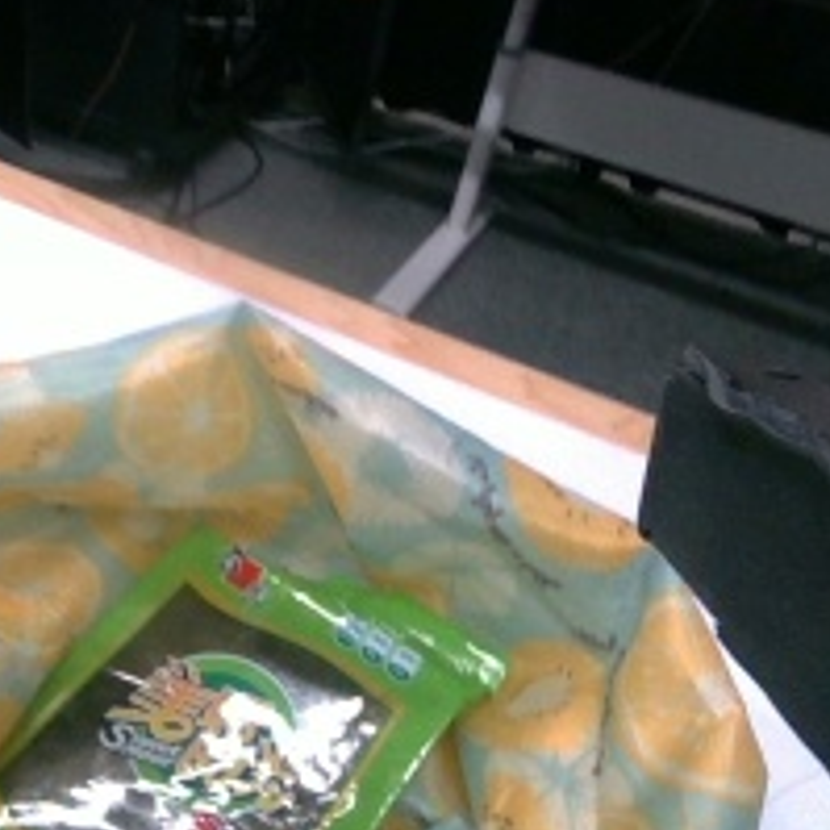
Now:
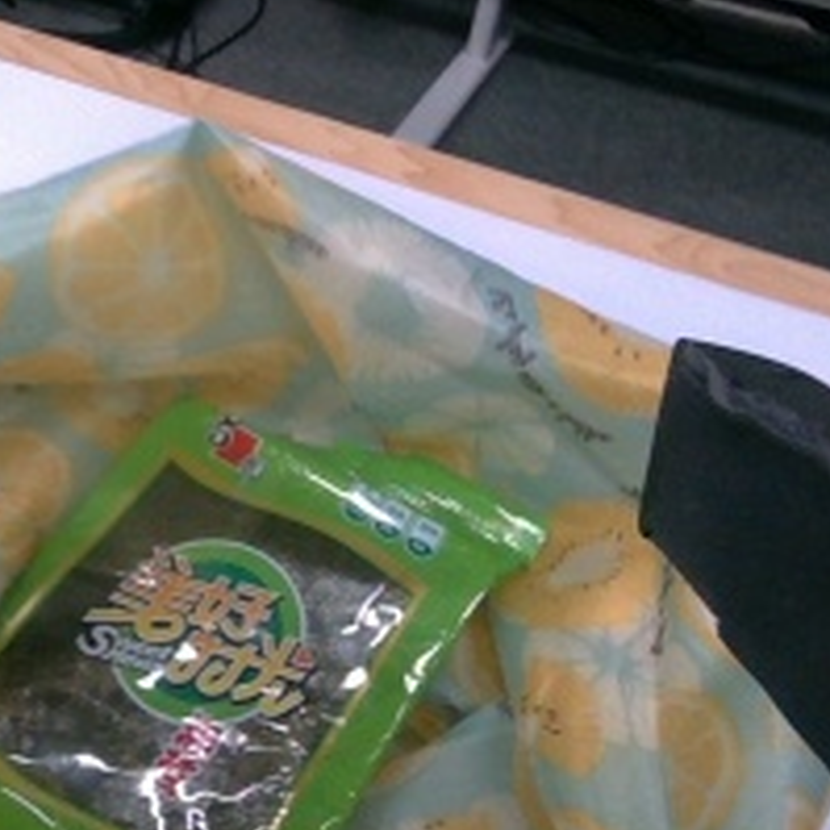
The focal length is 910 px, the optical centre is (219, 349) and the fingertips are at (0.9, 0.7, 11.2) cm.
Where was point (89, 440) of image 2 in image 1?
[117, 557]
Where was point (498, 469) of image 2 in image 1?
[468, 608]
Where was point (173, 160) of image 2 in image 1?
[219, 332]
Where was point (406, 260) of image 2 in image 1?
[402, 427]
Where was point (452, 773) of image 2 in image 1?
out of view
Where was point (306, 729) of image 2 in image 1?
[296, 825]
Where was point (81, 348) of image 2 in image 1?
[128, 477]
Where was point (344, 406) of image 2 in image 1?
[338, 545]
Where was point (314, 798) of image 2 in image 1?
out of view
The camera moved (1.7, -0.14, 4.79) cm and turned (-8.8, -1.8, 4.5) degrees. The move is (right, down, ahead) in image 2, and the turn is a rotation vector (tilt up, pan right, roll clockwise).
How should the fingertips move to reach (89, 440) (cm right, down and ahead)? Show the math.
In image 1: (117, 557)
Lens distortion: small
Corrected for the turn = (117, 557) rotated by (8.8, 1.8, -4.5) degrees = (159, 420)
Parallax in x = 159 - 89 = 70 px
Pixels from centre = 159 - 219 = -60 px
Depth = (focal length * move right - pixels from centre * move ahead) / parallax = (910 * 1.7 - (-60) * 4.79) / 70 = (1547 - (-287.4)) / 70 = 1834.4 / 70 = 26.2 cm
Right of the camera = (x - centre x) * depth / focal length = (89 - 219) * 26.2 / 910 = -3.7 cm
Down from the camera = (y - centre y) * depth / focal length = (440 - 349) * 26.2 / 910 = 2.6 cm
Offset = (right, down, depth) - fingertips = (-3.7, 2.6, 26.2) - (0.9, 0.7, 11.2) = (-4.6, 1.9, 15.0) cm
Is that point where the fingertips would close? no
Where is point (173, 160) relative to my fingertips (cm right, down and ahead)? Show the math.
In image 1: (219, 332)
Lens distortion: small
Corrected for the turn = (219, 332) rotated by (8.8, 1.8, -4.5) degrees = (241, 190)
Parallax in x = 241 - 173 = 68 px
Pixels from centre = 241 - 219 = 22 px
Depth = (focal length * move right - pixels from centre * move ahead) / parallax = (910 * 1.7 - 22 * 4.79) / 68 = (1547 - 105.38) / 68 = 1441.62 / 68 = 21.2 cm
Right of the camera = (x - centre x) * depth / focal length = (173 - 219) * 21.2 / 910 = -1.1 cm
Down from the camera = (y - centre y) * depth / focal length = (160 - 349) * 21.2 / 910 = -4.4 cm
Offset = (right, down, depth) - fingertips = (-1.1, -4.4, 21.2) - (0.9, 0.7, 11.2) = (-2.0, -5.1, 10.0) cm
Is that point where the fingertips would close? no
